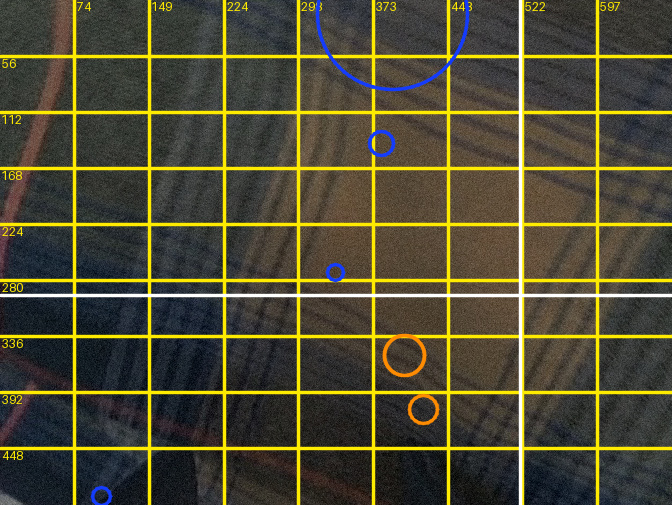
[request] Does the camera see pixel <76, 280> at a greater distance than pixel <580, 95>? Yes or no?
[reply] Yes.
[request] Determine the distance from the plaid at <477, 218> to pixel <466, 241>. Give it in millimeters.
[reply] 4mm.
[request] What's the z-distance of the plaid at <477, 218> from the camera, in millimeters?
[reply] 130mm.
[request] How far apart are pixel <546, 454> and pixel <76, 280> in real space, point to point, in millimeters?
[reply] 84mm.
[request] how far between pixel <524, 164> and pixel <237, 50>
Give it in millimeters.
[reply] 47mm.
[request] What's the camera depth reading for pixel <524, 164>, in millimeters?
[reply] 127mm.
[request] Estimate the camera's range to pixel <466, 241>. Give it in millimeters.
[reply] 131mm.
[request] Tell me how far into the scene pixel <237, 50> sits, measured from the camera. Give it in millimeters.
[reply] 134mm.
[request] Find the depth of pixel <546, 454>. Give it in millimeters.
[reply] 132mm.
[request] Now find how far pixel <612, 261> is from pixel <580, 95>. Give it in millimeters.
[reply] 24mm.
